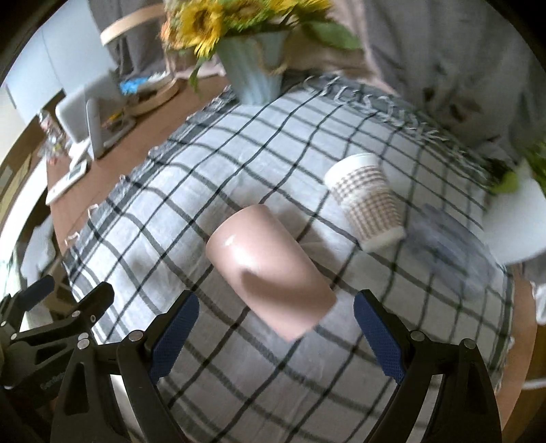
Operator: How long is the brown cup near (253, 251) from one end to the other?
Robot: 106 mm.
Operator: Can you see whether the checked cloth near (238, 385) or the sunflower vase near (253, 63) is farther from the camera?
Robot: The sunflower vase.
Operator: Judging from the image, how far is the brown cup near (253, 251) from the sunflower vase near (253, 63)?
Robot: 327 mm.
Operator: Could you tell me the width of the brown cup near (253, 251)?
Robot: 64 mm.
